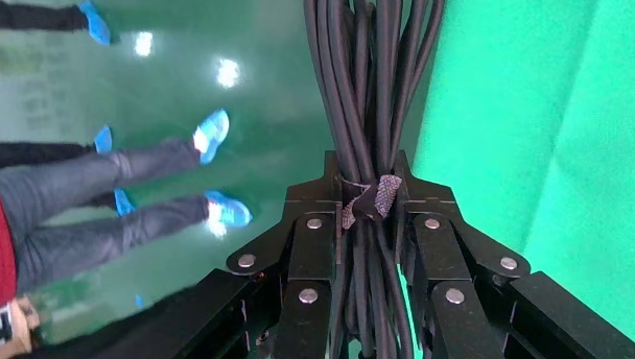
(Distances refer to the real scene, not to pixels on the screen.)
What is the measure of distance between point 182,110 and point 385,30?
1.769m

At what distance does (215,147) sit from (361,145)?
5.000ft

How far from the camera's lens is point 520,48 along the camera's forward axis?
0.331 m

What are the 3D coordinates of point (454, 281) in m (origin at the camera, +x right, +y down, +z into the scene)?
(0.030, 0.022, 0.099)

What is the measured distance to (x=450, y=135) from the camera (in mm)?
387

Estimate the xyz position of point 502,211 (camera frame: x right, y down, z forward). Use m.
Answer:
(0.155, 0.027, 0.374)

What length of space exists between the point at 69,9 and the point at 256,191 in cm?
156.4

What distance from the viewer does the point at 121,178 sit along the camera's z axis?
4.816 feet

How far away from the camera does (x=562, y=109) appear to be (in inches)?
12.73

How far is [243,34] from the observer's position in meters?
1.438

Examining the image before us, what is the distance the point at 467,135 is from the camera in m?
0.377

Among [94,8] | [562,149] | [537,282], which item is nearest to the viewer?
[537,282]

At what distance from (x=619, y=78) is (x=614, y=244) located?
0.121 meters

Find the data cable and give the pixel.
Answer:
(373,60)

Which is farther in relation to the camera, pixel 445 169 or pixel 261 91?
pixel 261 91

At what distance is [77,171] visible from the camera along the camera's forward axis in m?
1.384

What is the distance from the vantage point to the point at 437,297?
0.309 feet

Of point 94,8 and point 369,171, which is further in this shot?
point 94,8
